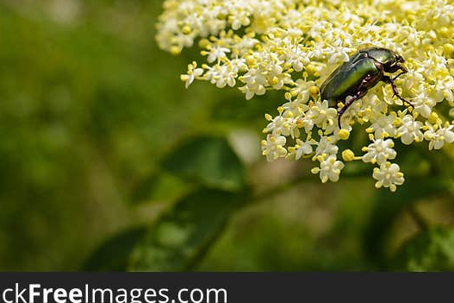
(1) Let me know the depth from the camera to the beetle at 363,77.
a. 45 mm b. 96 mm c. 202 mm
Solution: c. 202 mm
